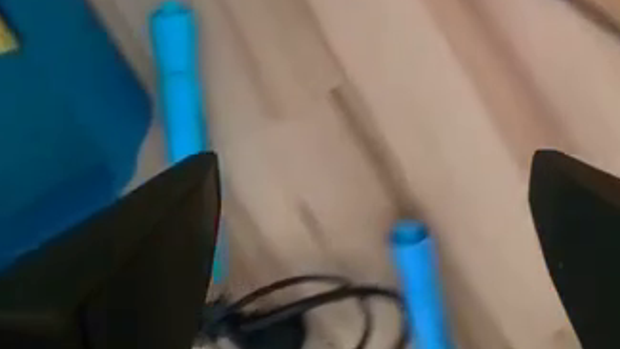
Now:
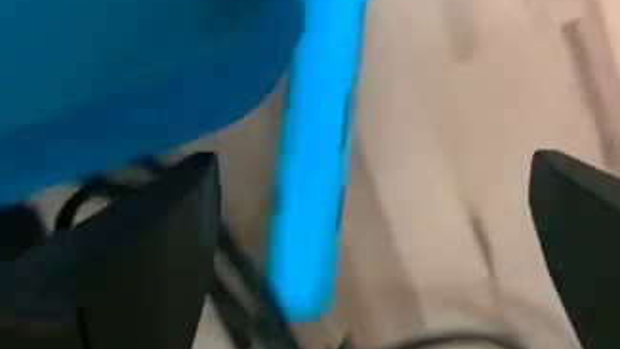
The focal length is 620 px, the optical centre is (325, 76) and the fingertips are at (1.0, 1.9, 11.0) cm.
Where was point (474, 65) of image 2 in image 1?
[282, 122]
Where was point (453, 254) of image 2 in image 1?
[292, 230]
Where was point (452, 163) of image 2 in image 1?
[281, 178]
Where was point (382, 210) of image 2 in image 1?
[245, 209]
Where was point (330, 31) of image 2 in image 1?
[183, 127]
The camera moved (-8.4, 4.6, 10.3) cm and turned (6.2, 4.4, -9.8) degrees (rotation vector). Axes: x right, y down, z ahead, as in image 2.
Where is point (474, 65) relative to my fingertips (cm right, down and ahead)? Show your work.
In image 1: (282, 122)
Lens distortion: small
With the camera's turn undone = (282, 122) rotated by (-6.2, -4.4, 9.8) degrees = (220, 178)
Shift in x = 220 − 474 = -254 px
Pixels from centre = 220 − 325 = -105 px
Depth = (focal length × move right − pixels from centre × move ahead) / shift = (620 × (-8.4) − (-105) × 10.3) / (-254) = (-5208 − (-1081.5)) / (-254) = -4126.5 / (-254) = 16.2 cm
Right of the camera = (x − centre x) × depth / focal length = (474 − 325) × 16.2 / 620 = 3.9 cm
Down from the camera = (y − centre y) × depth / focal length = (65 − 76) × 16.2 / 620 = -0.3 cm
Offset = (right, down, depth) − fingertips = (3.9, -0.3, 16.2) − (1.0, 1.9, 11.0) = (2.9, -2.2, 5.2) cm
Between the fingers? no
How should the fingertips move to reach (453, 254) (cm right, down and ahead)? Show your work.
In image 1: (292, 230)
Lens distortion: small
With the camera's turn undone = (292, 230) rotated by (-6.2, -4.4, 9.8) degrees = (209, 292)
Shift in x = 209 − 453 = -244 px
Pixels from centre = 209 − 325 = -116 px
Depth = (focal length × move right − pixels from centre × move ahead) / shift = (620 × (-8.4) − (-116) × 10.3) / (-244) = (-5208 − (-1194.8)) / (-244) = -4013.2 / (-244) = 16.4 cm
Right of the camera = (x − centre x) × depth / focal length = (453 − 325) × 16.4 / 620 = 3.4 cm
Down from the camera = (y − centre y) × depth / focal length = (254 − 76) × 16.4 / 620 = 4.7 cm
Offset = (right, down, depth) − fingertips = (3.4, 4.7, 16.4) − (1.0, 1.9, 11.0) = (2.4, 2.8, 5.4) cm
Between the fingers? no
